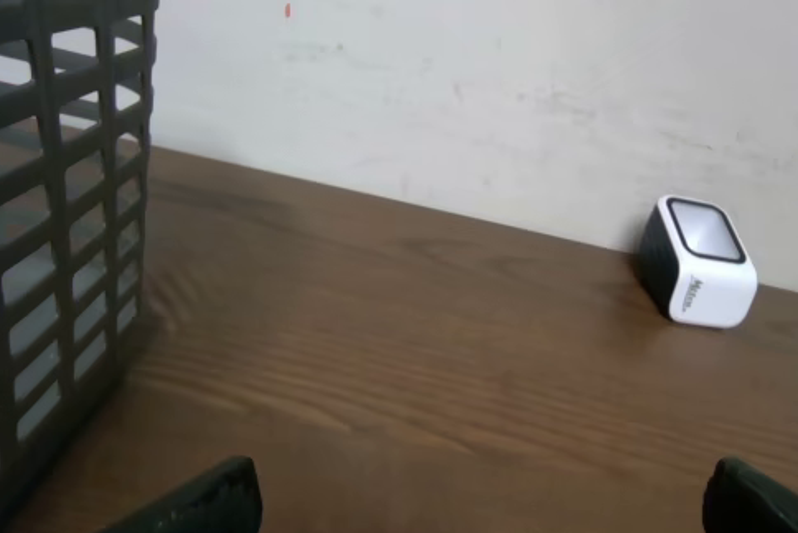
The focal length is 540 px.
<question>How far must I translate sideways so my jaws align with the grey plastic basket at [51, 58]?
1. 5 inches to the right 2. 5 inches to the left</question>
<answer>2</answer>
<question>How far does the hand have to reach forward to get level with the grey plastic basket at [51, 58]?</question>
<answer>4 inches</answer>
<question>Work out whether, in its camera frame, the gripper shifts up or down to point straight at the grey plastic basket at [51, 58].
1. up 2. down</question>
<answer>1</answer>
